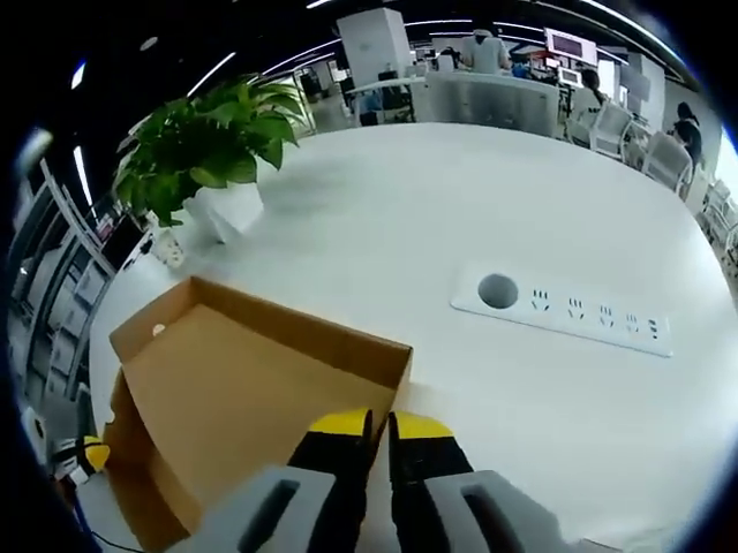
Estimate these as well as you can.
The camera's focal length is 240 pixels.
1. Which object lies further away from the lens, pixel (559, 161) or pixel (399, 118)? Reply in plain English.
Probably pixel (399, 118).
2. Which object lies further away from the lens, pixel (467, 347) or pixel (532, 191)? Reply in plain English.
Probably pixel (532, 191).
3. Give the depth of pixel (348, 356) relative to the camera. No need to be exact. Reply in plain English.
Maybe 181mm.
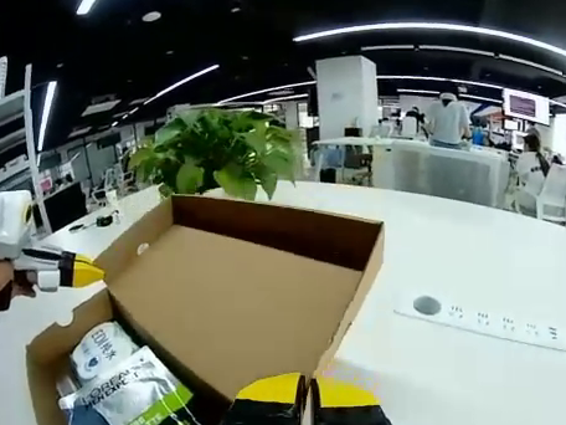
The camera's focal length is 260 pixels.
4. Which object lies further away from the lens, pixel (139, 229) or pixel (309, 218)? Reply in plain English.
Probably pixel (139, 229).
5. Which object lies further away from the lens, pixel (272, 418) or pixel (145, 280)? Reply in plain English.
Probably pixel (145, 280).
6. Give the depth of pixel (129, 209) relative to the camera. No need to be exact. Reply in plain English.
Maybe 1094mm.
